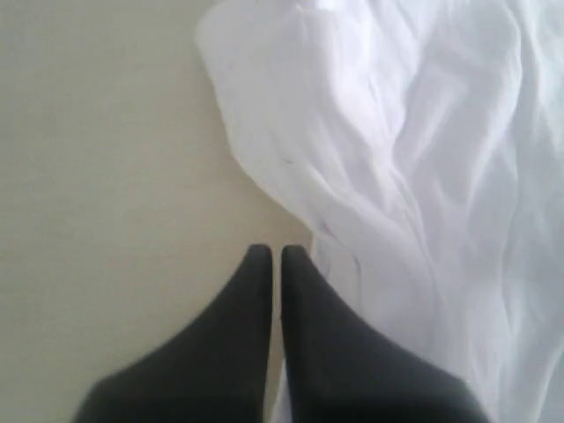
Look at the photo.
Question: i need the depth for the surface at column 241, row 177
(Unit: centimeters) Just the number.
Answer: 22.6

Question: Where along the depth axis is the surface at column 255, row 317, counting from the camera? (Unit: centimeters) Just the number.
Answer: 8.5

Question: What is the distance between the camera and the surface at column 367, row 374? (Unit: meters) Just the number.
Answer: 0.062

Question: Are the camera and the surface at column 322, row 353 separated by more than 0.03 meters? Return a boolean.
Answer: true

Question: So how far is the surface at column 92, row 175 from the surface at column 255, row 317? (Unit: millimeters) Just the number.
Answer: 155

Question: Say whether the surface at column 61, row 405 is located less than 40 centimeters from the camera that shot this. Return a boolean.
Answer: true

